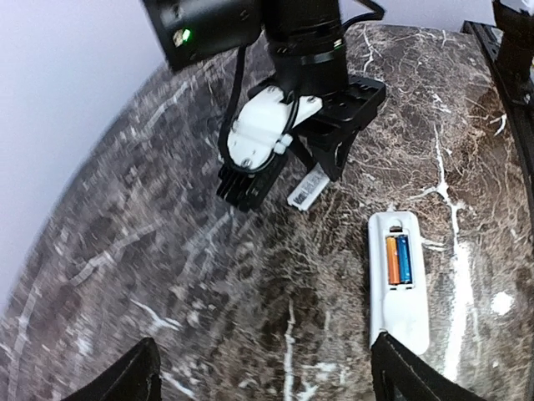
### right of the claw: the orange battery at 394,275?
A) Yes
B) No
A

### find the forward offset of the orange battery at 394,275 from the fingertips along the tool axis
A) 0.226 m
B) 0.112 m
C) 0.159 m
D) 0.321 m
B

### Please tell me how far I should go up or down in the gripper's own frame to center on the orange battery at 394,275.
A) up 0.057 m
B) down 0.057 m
B

